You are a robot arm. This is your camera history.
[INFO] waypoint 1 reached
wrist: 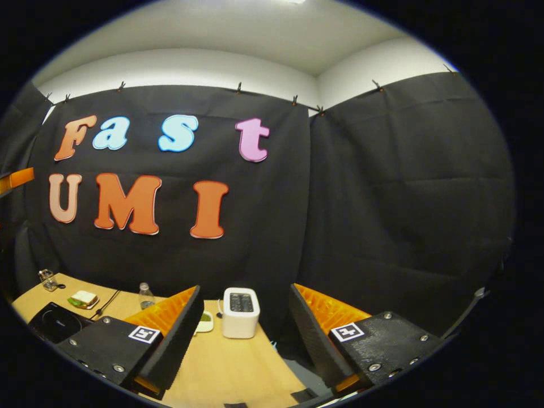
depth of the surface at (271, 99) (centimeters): 87
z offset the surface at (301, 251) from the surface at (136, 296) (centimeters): 35
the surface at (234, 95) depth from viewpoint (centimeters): 80
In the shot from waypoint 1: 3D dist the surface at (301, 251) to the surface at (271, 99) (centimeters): 96
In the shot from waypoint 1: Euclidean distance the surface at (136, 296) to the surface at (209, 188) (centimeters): 69
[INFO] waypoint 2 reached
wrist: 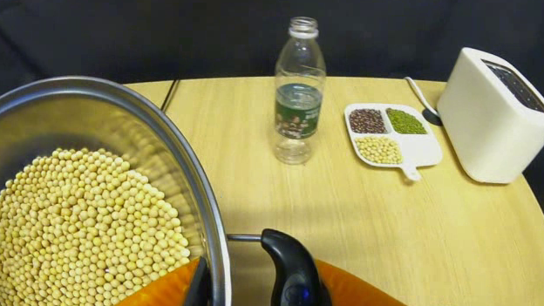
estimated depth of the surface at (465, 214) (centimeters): 21
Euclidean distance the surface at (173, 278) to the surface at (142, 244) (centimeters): 5
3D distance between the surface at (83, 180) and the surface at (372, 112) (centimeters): 30
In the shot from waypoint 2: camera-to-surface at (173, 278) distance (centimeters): 11
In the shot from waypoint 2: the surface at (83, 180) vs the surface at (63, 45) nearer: surface at (83, 180)
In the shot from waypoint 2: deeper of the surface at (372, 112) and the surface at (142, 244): surface at (372, 112)
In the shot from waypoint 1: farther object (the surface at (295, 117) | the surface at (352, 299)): surface at (295, 117)
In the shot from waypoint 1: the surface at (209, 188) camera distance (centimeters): 76
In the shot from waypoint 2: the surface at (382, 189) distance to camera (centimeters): 24
